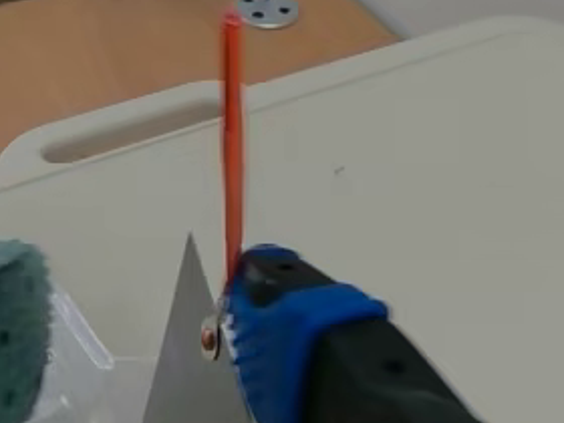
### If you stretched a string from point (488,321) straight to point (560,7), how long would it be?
About 0.423 m, straight-line.

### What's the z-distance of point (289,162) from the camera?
It's roughly 0.377 m from the lens.

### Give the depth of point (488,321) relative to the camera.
It's roughly 0.327 m from the lens.

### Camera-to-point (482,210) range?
I'd estimate 0.369 m.

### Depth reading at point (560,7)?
Approximately 0.666 m.

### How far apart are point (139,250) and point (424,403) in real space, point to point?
I get 0.267 m.

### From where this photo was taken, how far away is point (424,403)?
It's 0.072 m away.

